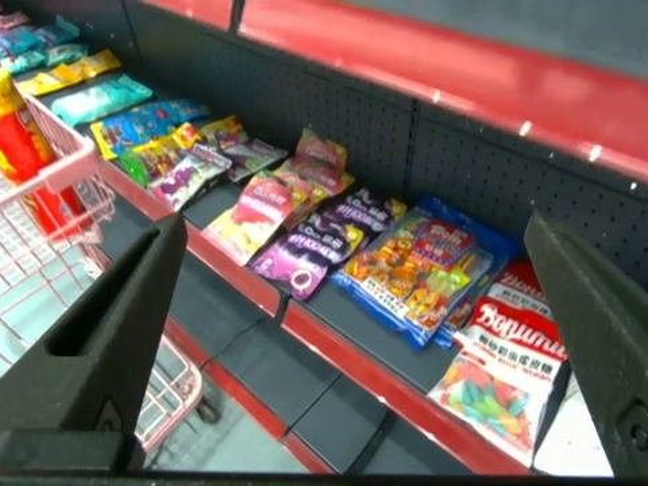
**Question:** Tell me the distance from the viewpoint to the point at <189, 164>.
**Answer:** 83.1 centimeters.

**Question:** Estimate the camera's range to the point at <323, 294>.
**Answer:** 63.8 centimeters.

**Question:** Which of the point at <639, 37> or the point at <559, 404> is the shorter distance from the camera?
**Answer:** The point at <639, 37>.

**Question:** Is the point at <573, 56> nearer than 48 centimeters to the camera or not?
**Answer:** Yes.

**Question:** For this image, determine the depth of the point at <204, 408>.
**Answer:** 101.8 centimeters.

**Question:** what depth is the point at <412, 150> at
**Answer:** 72.1 centimeters.

**Question:** Please give distance of the point at <573, 56> from the point at <204, 408>.
**Answer:** 100.5 centimeters.

